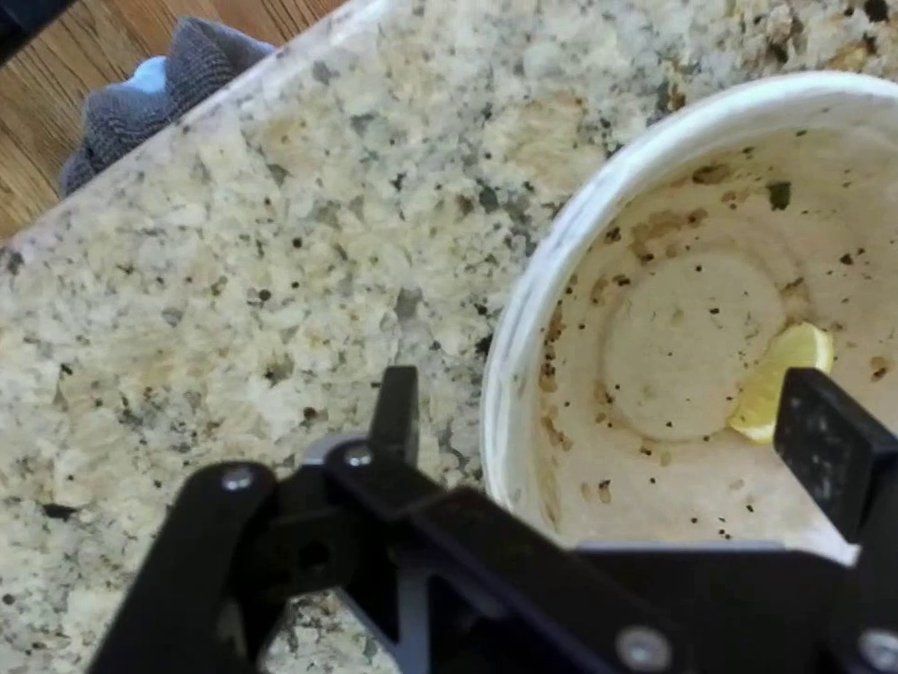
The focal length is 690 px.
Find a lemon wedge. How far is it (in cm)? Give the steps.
Pixel: (801, 347)
Opposite edges: (738, 430), (822, 330)
Size in pixels = √((822 - 738)² + (430 - 330)²) = 131 px
Physical size ≈ 5.4 cm
Depth = focal length · physical size / size in pixels = 690 · 5.4 / 131 = 28.4 cm
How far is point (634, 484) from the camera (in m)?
0.301
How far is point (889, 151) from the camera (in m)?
0.232
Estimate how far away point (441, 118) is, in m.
0.246
